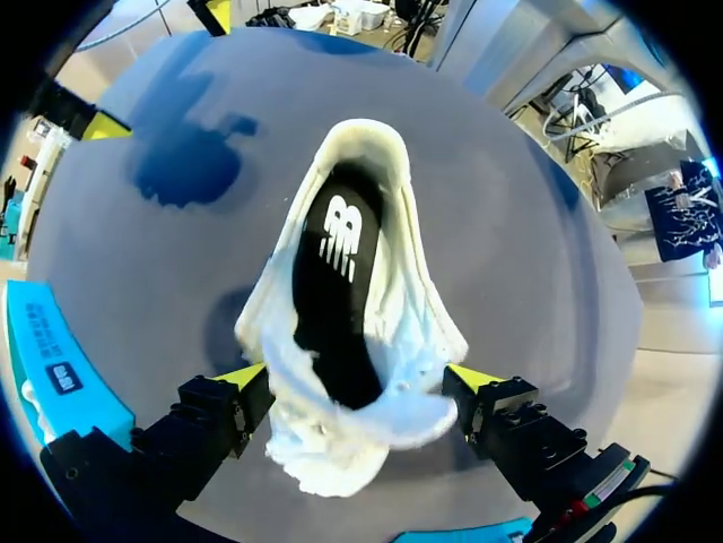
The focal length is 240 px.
> How far is pixel <465, 447> beyond pixel <174, 362> as seen from the camera?
3 cm
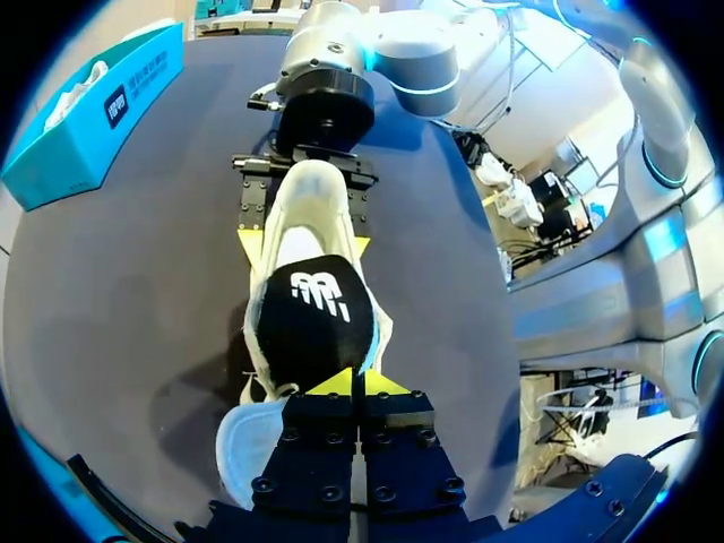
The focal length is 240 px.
> How far is pixel <479, 359> beyond pixel <301, 94> as seen from the camera?
17 cm
